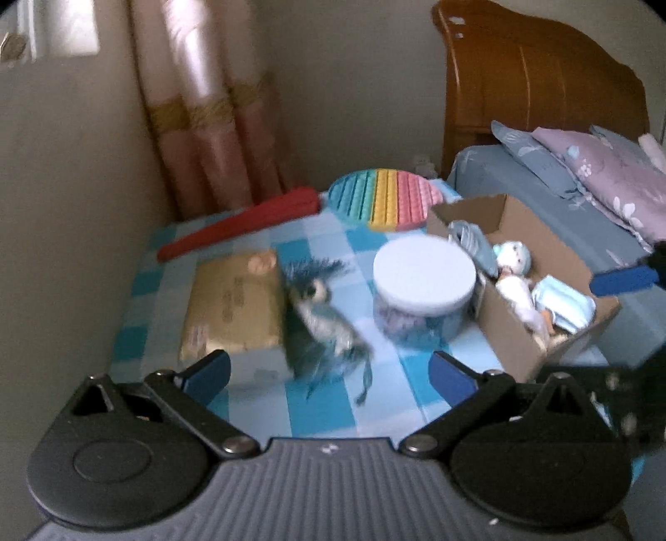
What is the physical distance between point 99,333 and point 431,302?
36.3 cm

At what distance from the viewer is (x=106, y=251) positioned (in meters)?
0.337

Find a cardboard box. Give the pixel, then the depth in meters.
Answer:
(520, 217), 0.349 meters

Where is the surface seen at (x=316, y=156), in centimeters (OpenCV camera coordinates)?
(-5.5, -47.0, 113.8)

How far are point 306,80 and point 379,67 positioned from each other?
273 millimetres

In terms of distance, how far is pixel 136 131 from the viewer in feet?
1.453

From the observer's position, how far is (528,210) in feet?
1.085

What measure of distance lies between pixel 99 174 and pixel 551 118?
1513 millimetres

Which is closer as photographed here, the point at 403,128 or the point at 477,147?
the point at 477,147

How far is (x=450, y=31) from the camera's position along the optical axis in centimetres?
77.2

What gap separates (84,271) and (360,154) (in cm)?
108.1

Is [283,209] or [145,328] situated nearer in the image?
[145,328]

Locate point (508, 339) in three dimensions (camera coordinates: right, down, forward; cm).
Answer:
(15.9, 5.5, 24.1)

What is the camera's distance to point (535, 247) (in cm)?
33.1

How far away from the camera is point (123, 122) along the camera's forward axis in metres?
0.390

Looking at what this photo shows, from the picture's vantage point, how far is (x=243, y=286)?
0.285m

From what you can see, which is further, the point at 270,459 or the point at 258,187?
the point at 258,187

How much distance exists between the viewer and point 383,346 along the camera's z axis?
0.295 meters
